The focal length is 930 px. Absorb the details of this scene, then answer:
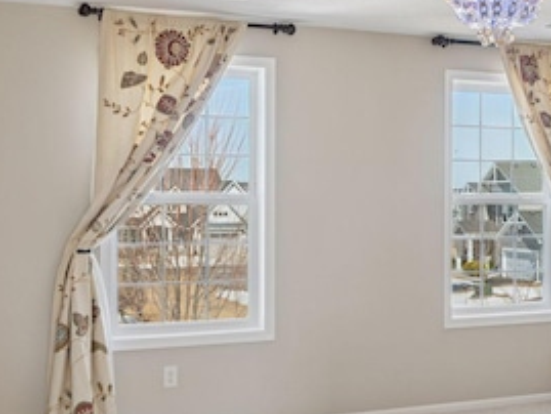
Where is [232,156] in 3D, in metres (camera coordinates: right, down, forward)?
(-0.25, -0.30, 5.58)

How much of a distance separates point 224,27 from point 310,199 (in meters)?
1.12

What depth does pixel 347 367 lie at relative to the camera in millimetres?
5679

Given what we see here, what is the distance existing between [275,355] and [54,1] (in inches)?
91.4

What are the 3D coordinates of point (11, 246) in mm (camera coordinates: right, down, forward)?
(-1379, 212, 5120)

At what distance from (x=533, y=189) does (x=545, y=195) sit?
0.10 metres

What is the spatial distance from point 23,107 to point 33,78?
162 mm

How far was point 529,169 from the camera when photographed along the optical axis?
6262mm

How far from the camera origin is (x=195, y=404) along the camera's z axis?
5415 mm

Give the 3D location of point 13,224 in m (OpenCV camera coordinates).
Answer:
(-1.37, 0.09, 5.12)

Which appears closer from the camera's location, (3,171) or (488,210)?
(3,171)

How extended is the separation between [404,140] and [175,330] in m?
1.81

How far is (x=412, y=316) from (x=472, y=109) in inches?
56.7

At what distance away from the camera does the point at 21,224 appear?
16.8 feet

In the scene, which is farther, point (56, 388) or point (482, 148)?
point (482, 148)

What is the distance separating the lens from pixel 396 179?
5.77m

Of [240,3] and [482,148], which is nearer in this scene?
[240,3]

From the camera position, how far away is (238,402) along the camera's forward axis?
18.0ft

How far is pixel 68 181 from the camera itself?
5.21 meters

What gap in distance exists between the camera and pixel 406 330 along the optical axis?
5.80 metres

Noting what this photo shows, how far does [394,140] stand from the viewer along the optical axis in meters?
5.75
